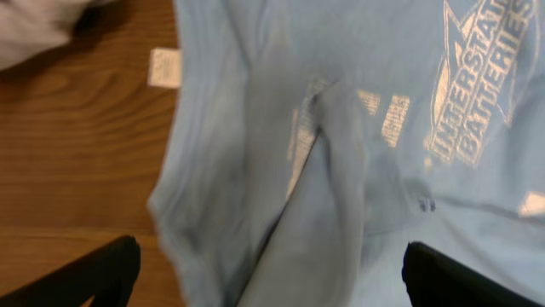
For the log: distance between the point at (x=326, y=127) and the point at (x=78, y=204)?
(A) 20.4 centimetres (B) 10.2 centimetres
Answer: (A)
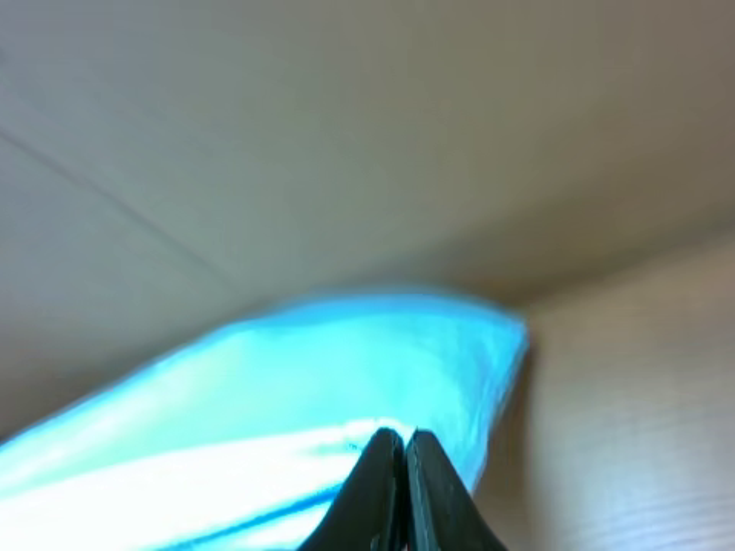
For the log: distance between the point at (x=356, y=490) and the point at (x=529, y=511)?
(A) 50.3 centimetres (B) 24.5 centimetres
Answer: (A)
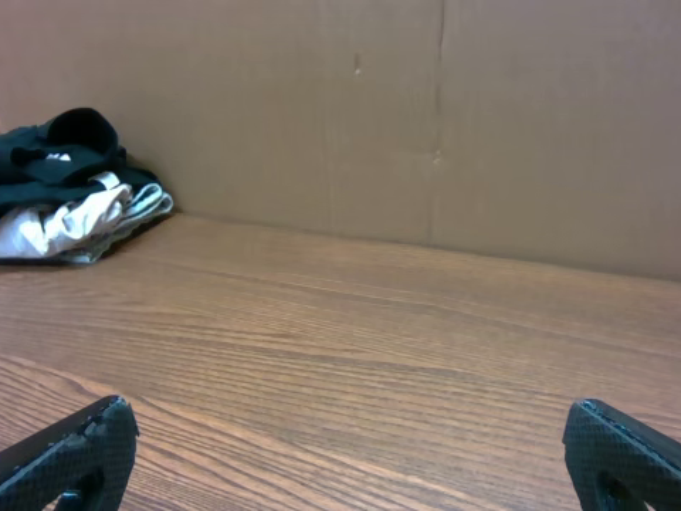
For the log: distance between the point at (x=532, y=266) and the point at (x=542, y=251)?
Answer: 2.4 centimetres.
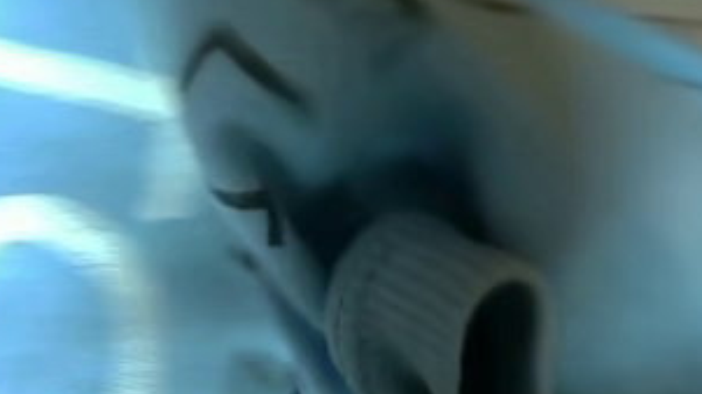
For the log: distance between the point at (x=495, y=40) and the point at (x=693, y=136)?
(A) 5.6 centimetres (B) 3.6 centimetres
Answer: (B)
